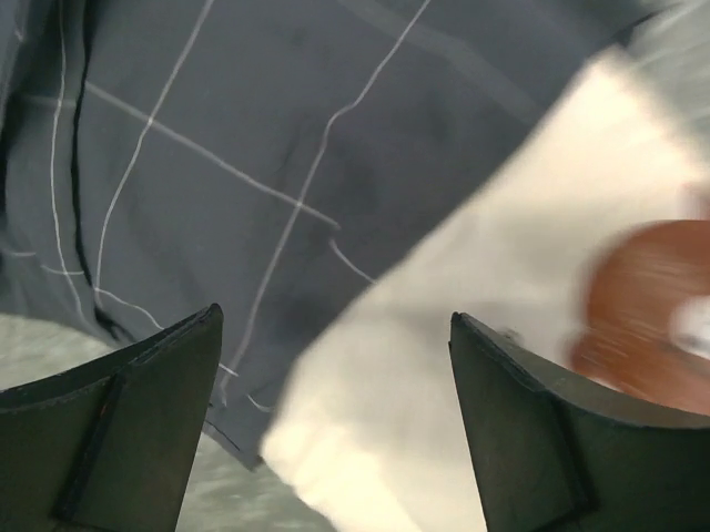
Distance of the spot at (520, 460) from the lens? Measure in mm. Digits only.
88
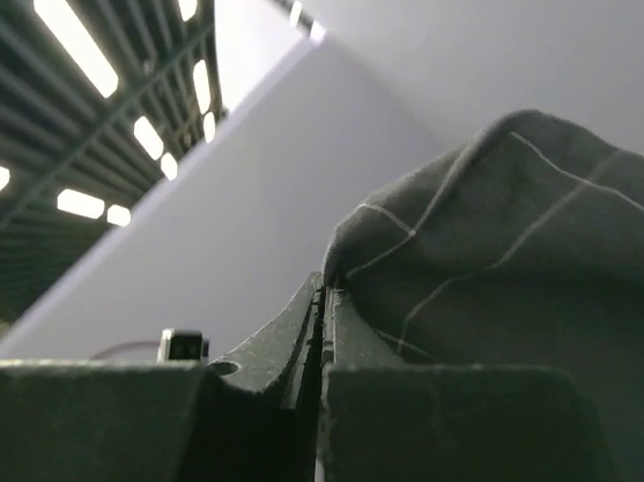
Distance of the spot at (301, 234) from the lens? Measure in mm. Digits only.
914
